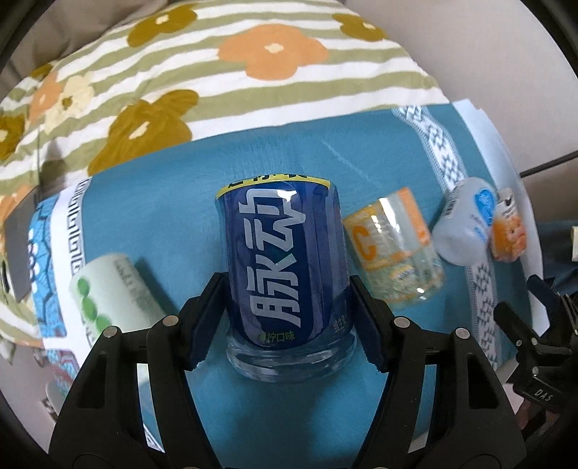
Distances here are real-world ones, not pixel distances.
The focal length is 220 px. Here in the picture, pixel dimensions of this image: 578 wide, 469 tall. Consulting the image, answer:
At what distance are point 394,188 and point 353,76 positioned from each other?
0.429 meters

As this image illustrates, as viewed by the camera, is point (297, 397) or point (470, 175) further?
point (470, 175)

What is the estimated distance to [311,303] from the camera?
78mm

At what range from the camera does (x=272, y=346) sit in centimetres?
7.5

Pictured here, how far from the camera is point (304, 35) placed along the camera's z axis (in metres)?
0.488

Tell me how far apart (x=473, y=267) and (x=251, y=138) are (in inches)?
11.58

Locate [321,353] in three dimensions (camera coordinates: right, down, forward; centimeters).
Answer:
(1.3, 5.2, 7.7)

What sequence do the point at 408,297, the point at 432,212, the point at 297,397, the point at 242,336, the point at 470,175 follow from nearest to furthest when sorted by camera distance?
1. the point at 242,336
2. the point at 408,297
3. the point at 297,397
4. the point at 432,212
5. the point at 470,175

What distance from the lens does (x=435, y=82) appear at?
1.529 feet

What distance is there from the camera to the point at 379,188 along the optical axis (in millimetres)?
201

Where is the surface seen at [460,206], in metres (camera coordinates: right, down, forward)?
(0.160, -0.014, 0.159)

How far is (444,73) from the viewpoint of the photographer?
0.536 metres

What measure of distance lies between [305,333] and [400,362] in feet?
0.121

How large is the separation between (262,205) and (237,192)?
0.011 metres

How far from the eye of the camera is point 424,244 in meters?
0.129

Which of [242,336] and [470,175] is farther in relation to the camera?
[470,175]

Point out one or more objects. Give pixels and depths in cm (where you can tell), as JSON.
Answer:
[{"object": "blue-labelled clear cup", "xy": [285, 267]}, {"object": "teal cloth", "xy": [163, 201], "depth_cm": 17.2}, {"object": "flowered striped blanket", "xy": [217, 71], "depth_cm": 42.6}]

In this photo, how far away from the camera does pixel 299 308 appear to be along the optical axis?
0.077 metres
